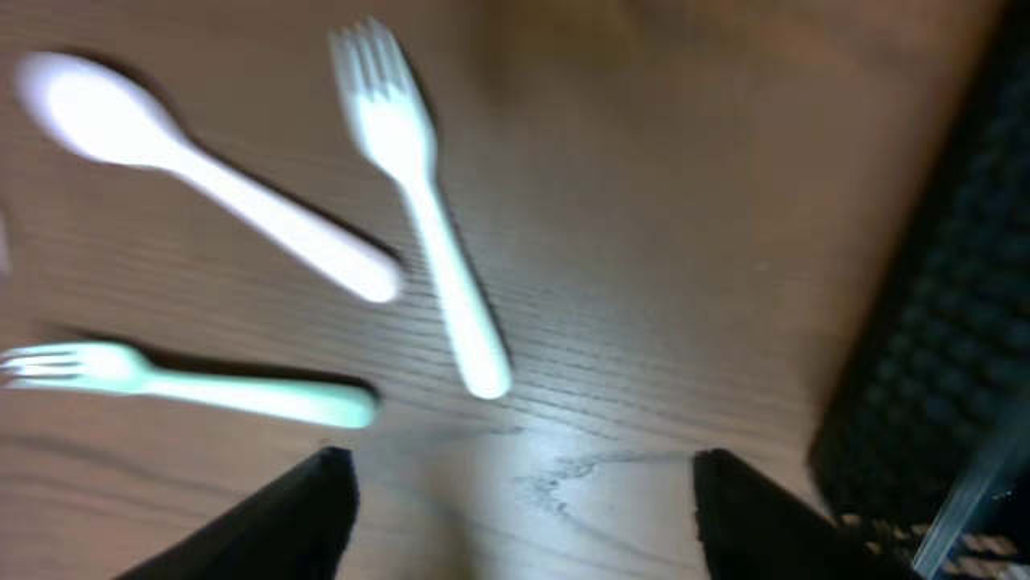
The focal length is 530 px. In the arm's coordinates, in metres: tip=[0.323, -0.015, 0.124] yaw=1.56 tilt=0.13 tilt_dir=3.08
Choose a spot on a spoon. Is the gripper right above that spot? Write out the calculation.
Spoon: pixel (94, 110)
Going straight down, the gripper lands at: (515, 264)
Offset right in the image: about -0.166 m
Offset up in the image: about 0.062 m
Image right, in the arm's axes = (cos(yaw), sin(yaw)) = (cos(1.56), sin(1.56)) = (0.011, 1.000)
Image up, in the arm's axes = (-sin(yaw), cos(yaw)) = (-1.000, 0.011)
Move = offset right * image right + offset up * image up = -0.166 * (0.011, 1.000) + 0.062 * (-1.000, 0.011) = (-0.064, -0.165) m
Goal = tip + move = (0.323, -0.015) + (-0.064, -0.165) = (0.259, -0.180) m
Length of the move = sqrt((-0.064)^2 + (-0.165)^2) = 0.177 m
Lined up (within 0.02 m)? 0.177 >= 0.02, so no
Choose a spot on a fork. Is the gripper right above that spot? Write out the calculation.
Fork: pixel (380, 99)
Going straight down, the gripper lands at: (515, 264)
Offset right in the image: about -0.053 m
Offset up in the image: about 0.067 m
Image right, in the arm's axes = (cos(yaw), sin(yaw)) = (cos(1.56), sin(1.56)) = (0.011, 1.000)
Image up, in the arm's axes = (-sin(yaw), cos(yaw)) = (-1.000, 0.011)
Move = offset right * image right + offset up * image up = -0.053 * (0.011, 1.000) + 0.067 * (-1.000, 0.011) = (-0.068, -0.052) m
Goal = tip + move = (0.323, -0.015) + (-0.068, -0.052) = (0.255, -0.067) m
Length of the move = sqrt((-0.068)^2 + (-0.052)^2) = 0.086 m
Lined up (within 0.02 m)? 0.086 >= 0.02, so no
